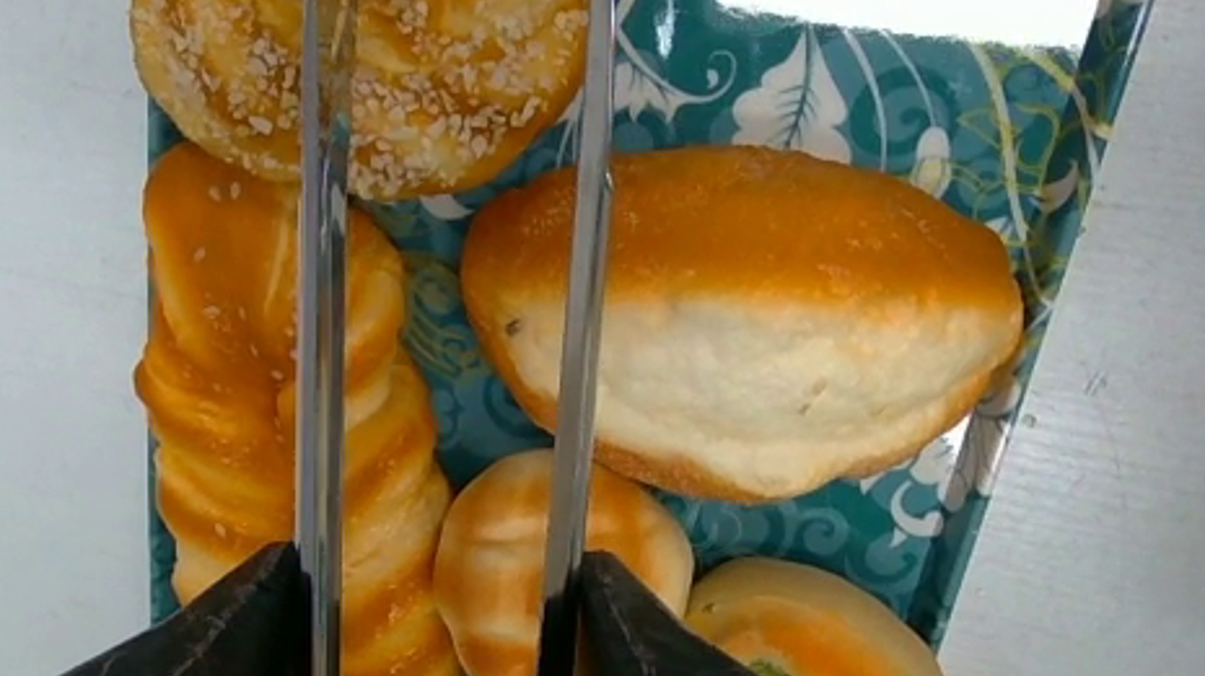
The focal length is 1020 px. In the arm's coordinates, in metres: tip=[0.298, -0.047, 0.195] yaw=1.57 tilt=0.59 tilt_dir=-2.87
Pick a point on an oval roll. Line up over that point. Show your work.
Oval roll: at (755, 319)
Spot straight below the gripper: (549, 368)
Error right in the picture ≈ 0.051 m
Error up in the picture ≈ 0.018 m
Picture right, in the arm's axes = (cos(yaw), sin(yaw)) = (cos(1.57), sin(1.57)) = (0.001, 1.000)
Picture up, in the arm's axes = (-sin(yaw), cos(yaw)) = (-1.000, 0.001)
Move = error right × picture right + error up × picture up = 0.051 × (0.001, 1.000) + 0.018 × (-1.000, 0.001) = (-0.018, 0.051) m
Goal = tip + move = (0.298, -0.047) + (-0.018, 0.051) = (0.280, 0.004) m
Distance to move = √((-0.018)² + 0.051²) = 0.054 m
Lined up before the move (within 0.02 m)? 0.054 ≥ 0.02, so no
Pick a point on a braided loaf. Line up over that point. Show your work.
Braided loaf: at (224, 423)
Spot straight below the gripper: (549, 368)
Error right in the picture ≈ -0.101 m
Error up in the picture ≈ -0.024 m
Picture right, in the arm's axes = (cos(yaw), sin(yaw)) = (cos(1.57), sin(1.57)) = (0.001, 1.000)
Picture up, in the arm's axes = (-sin(yaw), cos(yaw)) = (-1.000, 0.001)
Move = error right × picture right + error up × picture up = -0.101 × (0.001, 1.000) + (-0.024) × (-1.000, 0.001) = (0.024, -0.101) m
Goal = tip + move = (0.298, -0.047) + (0.024, -0.101) = (0.322, -0.148) m
Distance to move = √(0.024² + (-0.101)²) = 0.104 m
Lined up before the move (within 0.02 m)? 0.104 ≥ 0.02, so no
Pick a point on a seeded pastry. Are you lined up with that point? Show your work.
Seeded pastry: at (444, 60)
Spot straight below the gripper: (549, 368)
Error right in the picture ≈ -0.020 m
Error up in the picture ≈ 0.076 m
Picture right, in the arm's axes = (cos(yaw), sin(yaw)) = (cos(1.57), sin(1.57)) = (0.001, 1.000)
Picture up, in the arm's axes = (-sin(yaw), cos(yaw)) = (-1.000, 0.001)
Move = error right × picture right + error up × picture up = -0.020 × (0.001, 1.000) + 0.076 × (-1.000, 0.001) = (-0.076, -0.020) m
Goal = tip + move = (0.298, -0.047) + (-0.076, -0.020) = (0.222, -0.067) m
Distance to move = √((-0.076)² + (-0.020)²) = 0.079 m
Lined up (within 0.02 m)? 0.079 ≥ 0.02, so no
